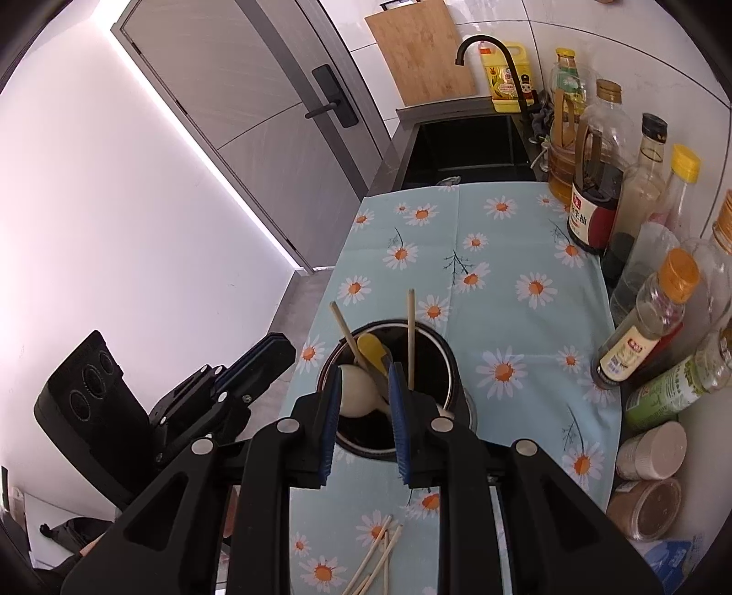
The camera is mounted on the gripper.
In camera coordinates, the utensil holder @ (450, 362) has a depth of 0.180 m.
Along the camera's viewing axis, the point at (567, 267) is 0.331 m out.
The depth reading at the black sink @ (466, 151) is 0.798 m.
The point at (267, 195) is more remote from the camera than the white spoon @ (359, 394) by 1.186 m.
